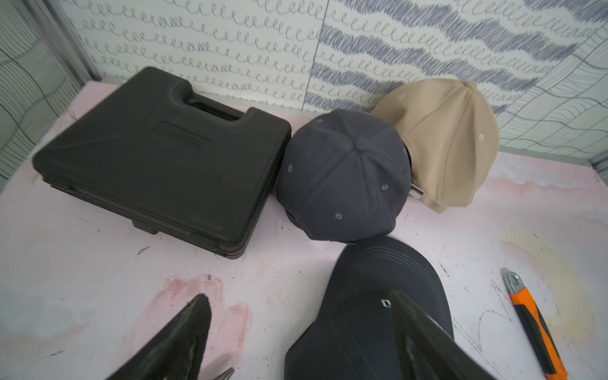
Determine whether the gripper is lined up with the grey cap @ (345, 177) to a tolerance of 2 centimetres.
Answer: no
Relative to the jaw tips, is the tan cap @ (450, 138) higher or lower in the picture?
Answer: higher
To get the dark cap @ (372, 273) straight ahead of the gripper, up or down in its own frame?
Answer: down
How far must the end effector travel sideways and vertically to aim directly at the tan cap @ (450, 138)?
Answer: right by 20.4 centimetres, up by 1.0 centimetres
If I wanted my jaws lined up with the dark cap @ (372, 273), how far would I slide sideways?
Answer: right by 9.0 centimetres
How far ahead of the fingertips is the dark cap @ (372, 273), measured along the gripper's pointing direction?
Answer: about 12.7 centimetres
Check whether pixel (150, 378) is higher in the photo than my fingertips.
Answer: no
